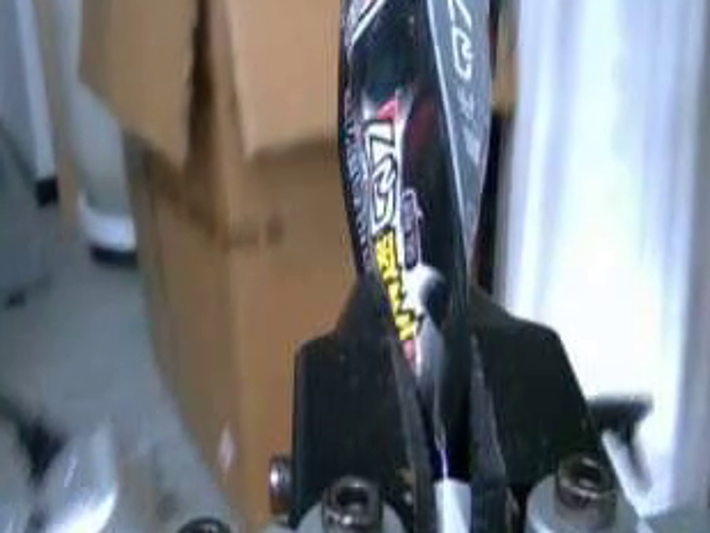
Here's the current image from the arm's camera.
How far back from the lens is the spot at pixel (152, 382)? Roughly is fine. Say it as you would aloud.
one hundred twenty-seven centimetres

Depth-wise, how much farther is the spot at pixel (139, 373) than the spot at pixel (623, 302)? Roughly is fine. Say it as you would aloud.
fifty centimetres

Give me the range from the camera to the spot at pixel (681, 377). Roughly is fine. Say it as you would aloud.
eighty centimetres

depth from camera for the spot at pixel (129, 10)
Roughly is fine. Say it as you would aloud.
eighty-nine centimetres

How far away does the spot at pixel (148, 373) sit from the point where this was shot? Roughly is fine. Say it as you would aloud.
one hundred twenty-nine centimetres

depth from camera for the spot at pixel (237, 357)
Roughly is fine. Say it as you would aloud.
eighty-six centimetres

